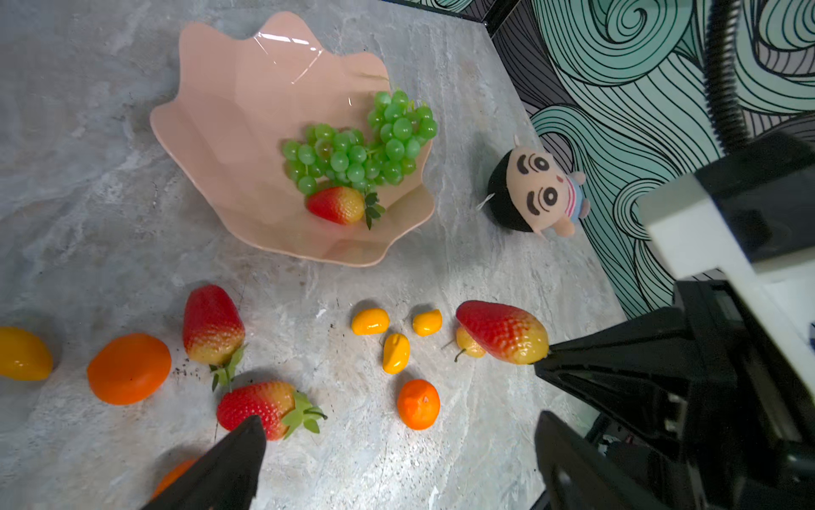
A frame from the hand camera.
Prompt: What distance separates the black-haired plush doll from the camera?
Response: 37.4 cm.

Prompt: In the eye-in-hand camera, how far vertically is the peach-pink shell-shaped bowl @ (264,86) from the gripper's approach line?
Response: Up 10.6 cm.

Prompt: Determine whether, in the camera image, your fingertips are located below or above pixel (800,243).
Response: Below.

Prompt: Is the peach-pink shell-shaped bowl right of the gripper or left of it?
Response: Left.

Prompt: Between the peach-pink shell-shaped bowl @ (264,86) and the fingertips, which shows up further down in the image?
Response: The fingertips.

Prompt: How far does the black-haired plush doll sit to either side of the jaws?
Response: Right 17.7 cm.

